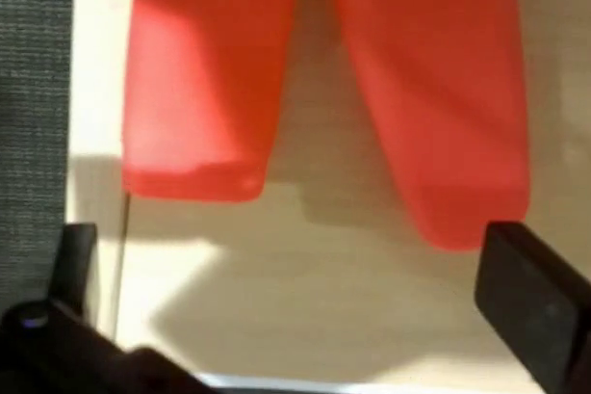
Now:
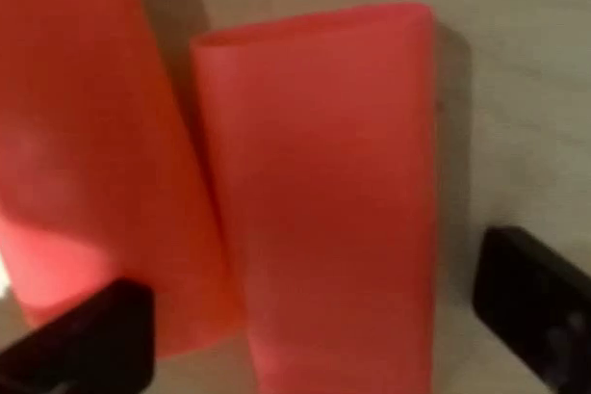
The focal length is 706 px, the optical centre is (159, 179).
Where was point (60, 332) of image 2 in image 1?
on the gripper
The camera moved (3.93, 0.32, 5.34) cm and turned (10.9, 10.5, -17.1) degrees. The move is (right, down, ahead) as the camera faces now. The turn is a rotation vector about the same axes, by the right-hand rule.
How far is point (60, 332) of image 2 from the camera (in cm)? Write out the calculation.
Match in image 1: it moves with the camera, so can't triangulate
Estimated depth ≈ 11.3 cm
